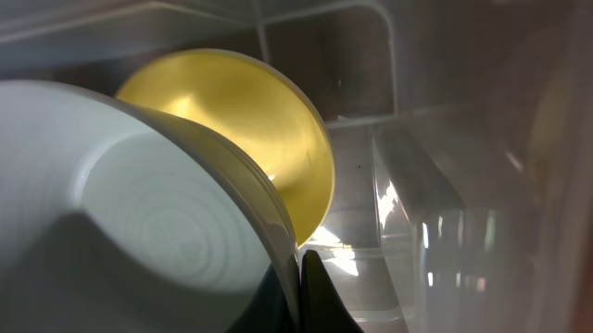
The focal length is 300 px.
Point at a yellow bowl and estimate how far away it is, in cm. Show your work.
Position in the image: (215, 87)
Endpoints: (165, 57), (333, 194)
Apparent span = sqrt((333 - 165)^2 + (194 - 57)^2) = 217 px
Real span ≈ 10.5 cm
Depth = focal length * real span / apparent span = 300 * 10.5 / 217 = 14.5 cm
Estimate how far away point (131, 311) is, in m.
0.142
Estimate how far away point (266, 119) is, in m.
0.161
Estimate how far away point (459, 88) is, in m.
0.177
